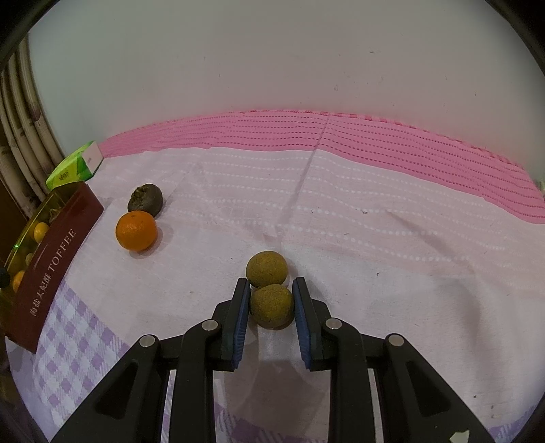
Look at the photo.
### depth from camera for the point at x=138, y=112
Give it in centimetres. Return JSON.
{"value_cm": 42.6}

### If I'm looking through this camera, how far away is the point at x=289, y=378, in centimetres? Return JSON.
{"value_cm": 9.6}

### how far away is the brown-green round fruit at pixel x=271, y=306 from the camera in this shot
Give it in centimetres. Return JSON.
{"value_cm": 10.2}

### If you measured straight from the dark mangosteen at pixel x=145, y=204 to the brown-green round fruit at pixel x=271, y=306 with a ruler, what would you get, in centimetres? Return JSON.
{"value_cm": 16.2}

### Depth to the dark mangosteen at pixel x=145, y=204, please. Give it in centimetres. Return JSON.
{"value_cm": 18.2}

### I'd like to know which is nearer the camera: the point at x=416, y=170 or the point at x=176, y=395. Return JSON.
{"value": "point at x=176, y=395"}

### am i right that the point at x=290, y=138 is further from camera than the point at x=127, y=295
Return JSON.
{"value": true}

